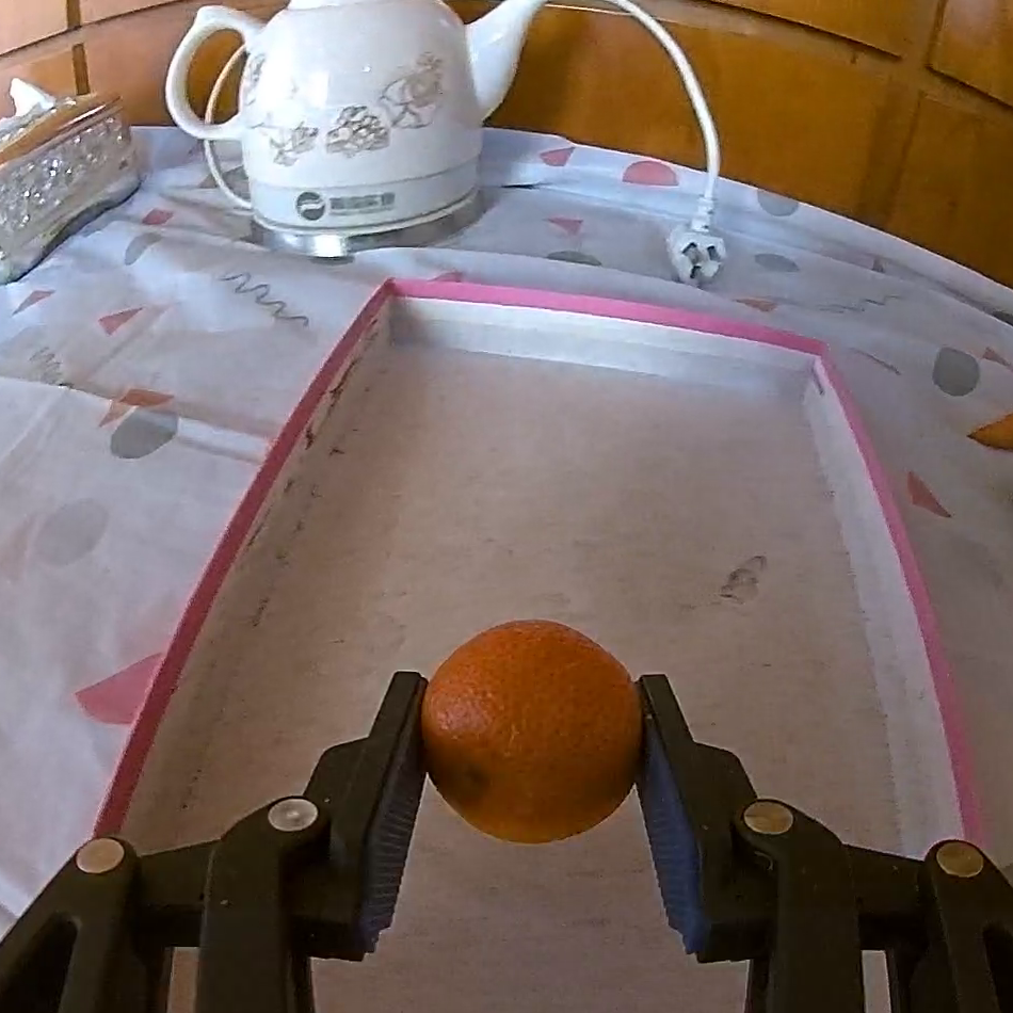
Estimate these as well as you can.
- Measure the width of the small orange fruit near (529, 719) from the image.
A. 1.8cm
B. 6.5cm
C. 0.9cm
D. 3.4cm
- D. 3.4cm
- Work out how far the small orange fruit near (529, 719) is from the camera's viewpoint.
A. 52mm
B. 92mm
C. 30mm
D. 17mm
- B. 92mm
